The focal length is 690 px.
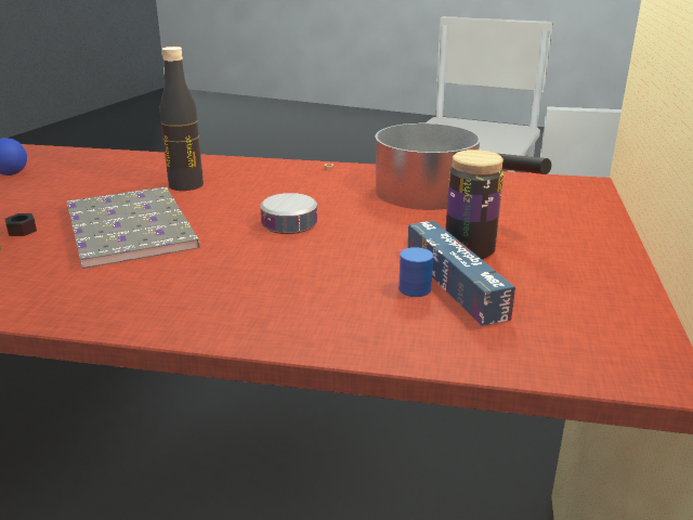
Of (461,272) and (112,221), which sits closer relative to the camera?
(461,272)

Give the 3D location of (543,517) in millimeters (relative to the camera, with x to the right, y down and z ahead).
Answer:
(434, 568, 1530)

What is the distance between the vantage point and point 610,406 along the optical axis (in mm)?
665

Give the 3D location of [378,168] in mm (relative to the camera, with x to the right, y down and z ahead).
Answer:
(52, -149, 1124)

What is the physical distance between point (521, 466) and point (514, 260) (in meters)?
0.91

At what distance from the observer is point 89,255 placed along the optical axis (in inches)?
35.92

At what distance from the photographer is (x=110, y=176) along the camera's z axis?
123.8 cm

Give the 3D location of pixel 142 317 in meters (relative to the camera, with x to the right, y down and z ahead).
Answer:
(-0.237, 0.067, 0.794)

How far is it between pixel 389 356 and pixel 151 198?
555mm

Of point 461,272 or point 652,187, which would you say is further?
point 652,187

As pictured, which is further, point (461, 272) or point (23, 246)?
point (23, 246)

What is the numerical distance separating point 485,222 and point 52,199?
0.71 metres

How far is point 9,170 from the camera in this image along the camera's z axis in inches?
47.81

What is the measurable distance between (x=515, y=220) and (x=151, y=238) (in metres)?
0.54

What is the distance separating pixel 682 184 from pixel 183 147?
2.443 feet

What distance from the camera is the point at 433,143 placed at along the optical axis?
1.21 metres

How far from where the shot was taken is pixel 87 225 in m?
1.00

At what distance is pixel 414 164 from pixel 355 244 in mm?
177

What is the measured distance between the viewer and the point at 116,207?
41.94 inches

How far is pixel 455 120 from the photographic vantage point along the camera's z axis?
9.113 feet

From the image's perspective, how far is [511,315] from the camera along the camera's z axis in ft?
2.59
